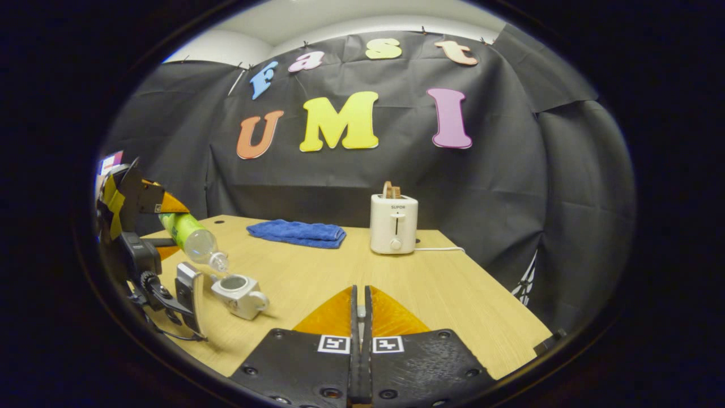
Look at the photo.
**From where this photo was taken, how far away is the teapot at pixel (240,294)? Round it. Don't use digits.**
Sixteen centimetres

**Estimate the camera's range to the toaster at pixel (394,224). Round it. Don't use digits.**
Forty-five centimetres

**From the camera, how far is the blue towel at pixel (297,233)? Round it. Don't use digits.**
Fifty-six centimetres

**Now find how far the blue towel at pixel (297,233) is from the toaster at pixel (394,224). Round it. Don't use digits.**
Thirty-two centimetres

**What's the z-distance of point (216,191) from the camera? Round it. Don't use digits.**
Eighty-two centimetres

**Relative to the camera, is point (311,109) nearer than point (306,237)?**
No

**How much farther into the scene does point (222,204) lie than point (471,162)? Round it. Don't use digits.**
Twenty-seven centimetres

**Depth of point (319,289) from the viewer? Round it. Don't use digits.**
Twenty-nine centimetres

